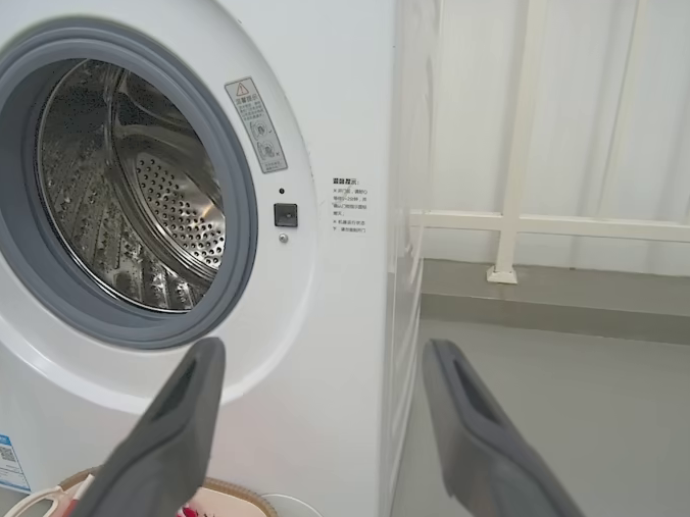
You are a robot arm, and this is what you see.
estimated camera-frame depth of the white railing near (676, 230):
126.6cm
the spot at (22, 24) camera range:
47.0cm
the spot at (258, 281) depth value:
49.9cm
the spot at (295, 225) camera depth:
47.0cm
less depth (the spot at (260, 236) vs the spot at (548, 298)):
The spot at (260, 236)
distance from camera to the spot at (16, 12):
46.7cm
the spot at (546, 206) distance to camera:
139.7cm
